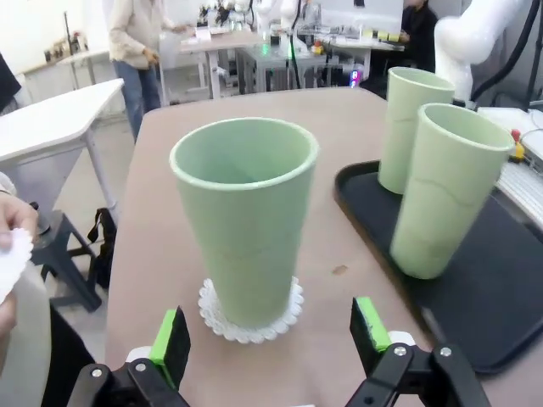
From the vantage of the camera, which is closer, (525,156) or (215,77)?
(525,156)

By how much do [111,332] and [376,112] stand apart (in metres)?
0.641

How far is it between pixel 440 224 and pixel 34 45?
4.875 meters

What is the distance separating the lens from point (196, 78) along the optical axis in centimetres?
382.0

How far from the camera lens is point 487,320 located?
23.6 centimetres

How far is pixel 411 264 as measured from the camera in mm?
277

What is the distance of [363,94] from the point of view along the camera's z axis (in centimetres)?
73.9

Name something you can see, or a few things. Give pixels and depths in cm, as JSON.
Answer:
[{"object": "coaster", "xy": [247, 331], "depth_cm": 25.1}]

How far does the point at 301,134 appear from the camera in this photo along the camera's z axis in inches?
7.51

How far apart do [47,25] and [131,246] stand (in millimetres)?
4513

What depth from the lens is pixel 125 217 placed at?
1.237ft

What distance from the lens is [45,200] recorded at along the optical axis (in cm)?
201.0

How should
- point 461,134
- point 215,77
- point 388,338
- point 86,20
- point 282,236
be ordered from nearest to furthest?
point 388,338
point 282,236
point 461,134
point 215,77
point 86,20

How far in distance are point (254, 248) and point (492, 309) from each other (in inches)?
10.21

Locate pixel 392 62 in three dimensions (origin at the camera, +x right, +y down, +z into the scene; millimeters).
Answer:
(1070, -1250, 2318)

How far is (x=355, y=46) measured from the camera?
6.177 feet

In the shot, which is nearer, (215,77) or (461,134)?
(461,134)

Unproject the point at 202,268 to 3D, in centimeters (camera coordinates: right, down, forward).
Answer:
(-6.9, 6.4, 30.9)
